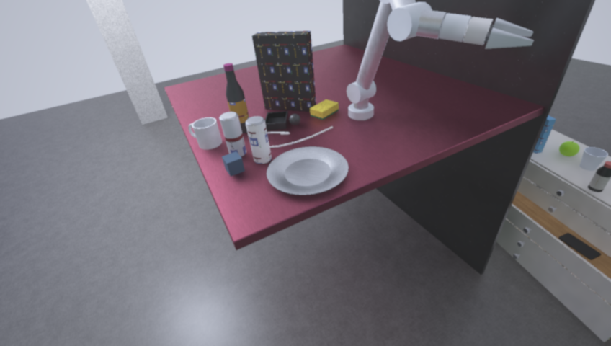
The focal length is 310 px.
Is it the case that the sponge at (324,109) lies farther from the camera than pixel (215,302)?
A. Yes B. No
Answer: B.
ok so the cube at (233,163) and pixel (126,232), which one is further away from the camera in this shot
A. the cube at (233,163) B. pixel (126,232)
Answer: B.
The sponge at (324,109) from pixel (228,155), distance?
A. 40.2 cm B. 65.3 cm
Answer: A.
Give me the range from the camera to the bottle at (235,96).
A. 99.7 cm B. 184.0 cm
Answer: A.
The cube at (233,163) from the plate at (307,170), distance?
A. 44.3 cm B. 20.6 cm
Answer: B.
